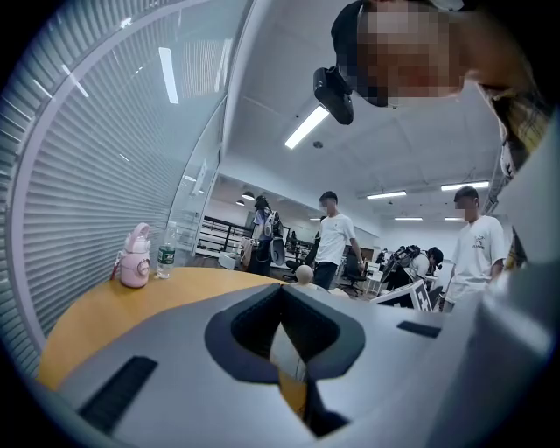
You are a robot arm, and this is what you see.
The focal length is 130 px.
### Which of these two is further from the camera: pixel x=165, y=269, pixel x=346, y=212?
Pixel x=346, y=212

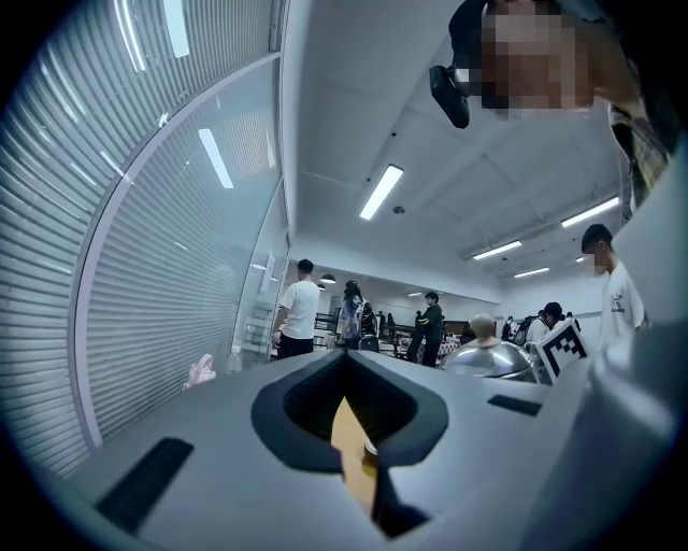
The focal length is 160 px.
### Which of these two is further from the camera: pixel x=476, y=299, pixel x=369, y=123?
Pixel x=476, y=299

